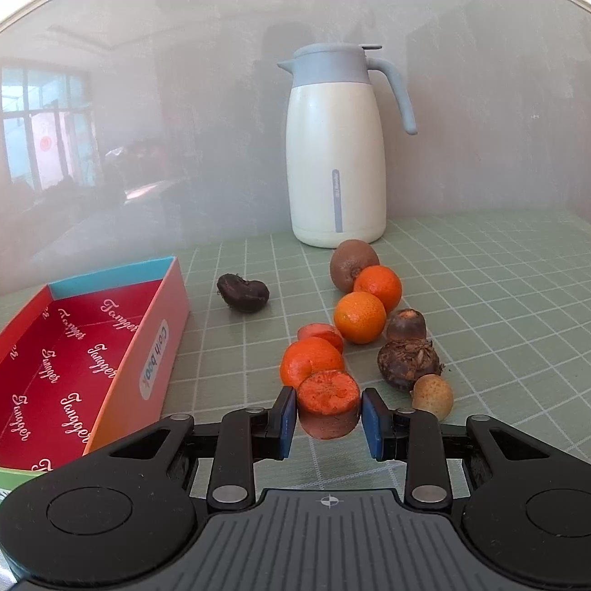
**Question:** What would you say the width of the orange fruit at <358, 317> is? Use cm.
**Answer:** 3.7

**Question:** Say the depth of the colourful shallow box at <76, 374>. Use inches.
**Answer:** 9.1

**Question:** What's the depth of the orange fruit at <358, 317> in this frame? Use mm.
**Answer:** 237

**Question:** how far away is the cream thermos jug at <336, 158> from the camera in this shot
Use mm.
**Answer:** 359

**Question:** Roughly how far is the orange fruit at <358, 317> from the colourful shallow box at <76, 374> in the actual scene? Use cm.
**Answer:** 24.5

